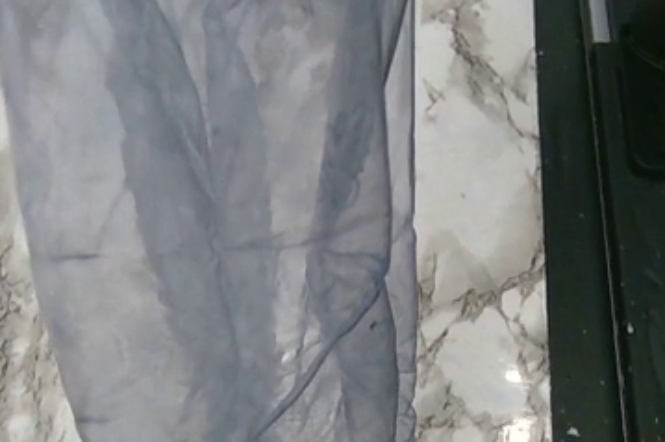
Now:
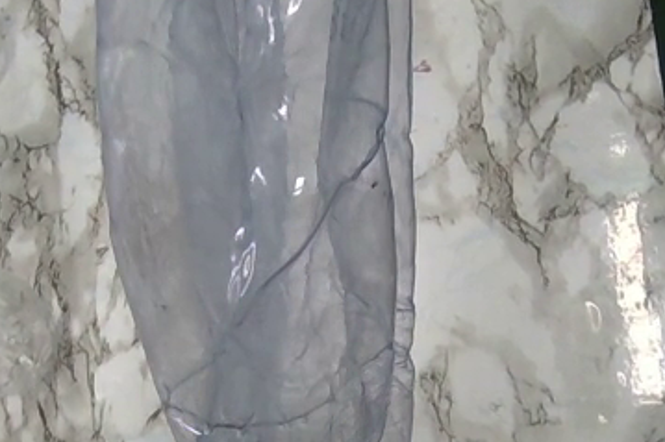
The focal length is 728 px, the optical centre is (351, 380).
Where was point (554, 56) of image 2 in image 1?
[452, 275]
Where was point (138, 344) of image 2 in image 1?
out of view
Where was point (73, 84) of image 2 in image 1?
out of view
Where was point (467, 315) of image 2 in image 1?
out of view
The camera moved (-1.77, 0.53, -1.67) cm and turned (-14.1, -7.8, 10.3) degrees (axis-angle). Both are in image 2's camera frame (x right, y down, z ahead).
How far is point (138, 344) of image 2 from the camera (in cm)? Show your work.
Same point in image 1: out of view, so can't triangulate
Depth ≈ 35.0 cm
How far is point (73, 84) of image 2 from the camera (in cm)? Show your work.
Same point in image 1: out of view, so can't triangulate
Depth ≈ 39.1 cm
